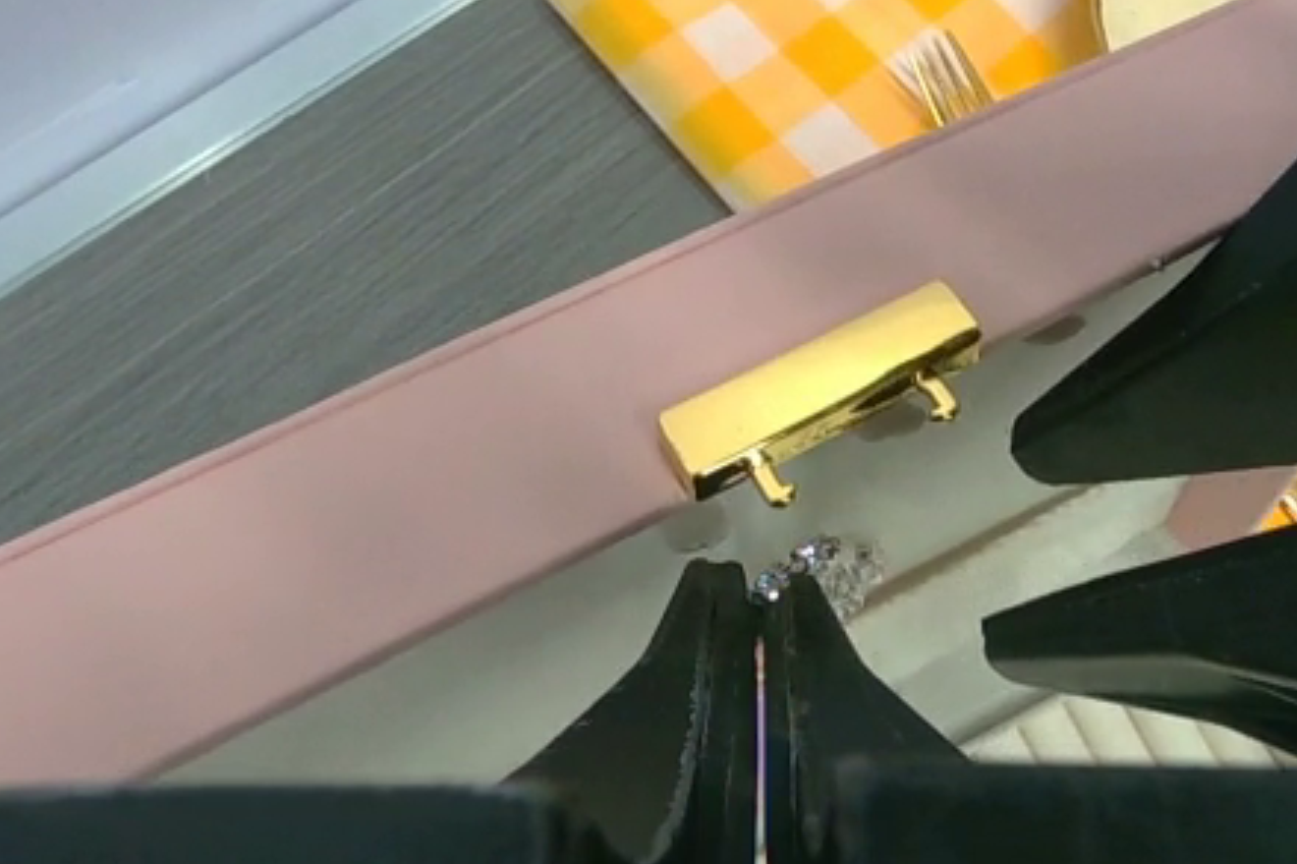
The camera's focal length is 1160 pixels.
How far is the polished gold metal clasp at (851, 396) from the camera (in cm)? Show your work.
Real span ≈ 3.4 cm
Endpoints: (684, 477), (979, 335)
Apparent span = sqrt((979 - 684)^2 + (477 - 335)^2) = 327 px
Depth = focal length * real span / apparent span = 1160 * 3.4 / 327 = 12.1 cm
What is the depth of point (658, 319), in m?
0.121
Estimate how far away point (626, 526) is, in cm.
11.3
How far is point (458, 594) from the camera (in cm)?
10.9
